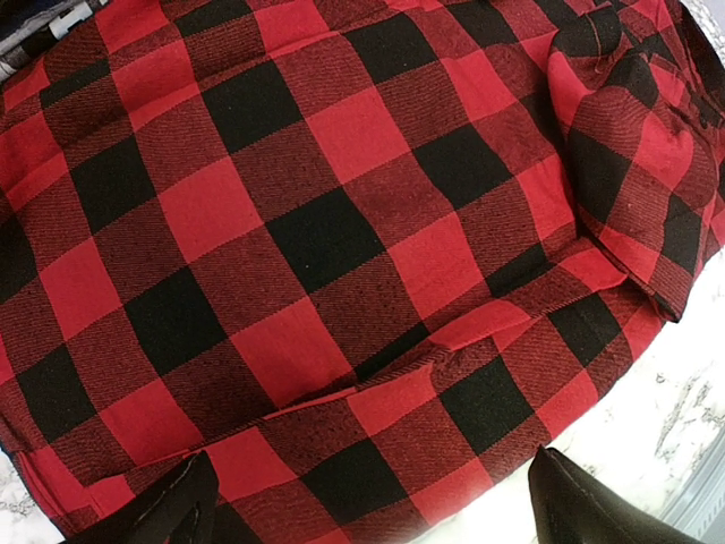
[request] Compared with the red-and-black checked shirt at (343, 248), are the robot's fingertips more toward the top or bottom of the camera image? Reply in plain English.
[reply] The robot's fingertips are closer to the bottom edge than the red-and-black checked shirt at (343, 248).
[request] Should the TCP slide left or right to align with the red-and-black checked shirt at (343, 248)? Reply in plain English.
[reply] To bring the tool in line with the red-and-black checked shirt at (343, 248), nudge it left.
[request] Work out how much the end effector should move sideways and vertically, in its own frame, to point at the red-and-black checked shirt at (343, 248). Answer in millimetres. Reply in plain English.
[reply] To line the gripper up with the red-and-black checked shirt at (343, 248) in its own frame, it should move 13 mm left and 28 mm up.
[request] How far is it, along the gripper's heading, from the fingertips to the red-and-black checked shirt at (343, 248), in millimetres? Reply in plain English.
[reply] Only counting the approach direction, the red-and-black checked shirt at (343, 248) is forward of the fingertip plane by 101 mm.
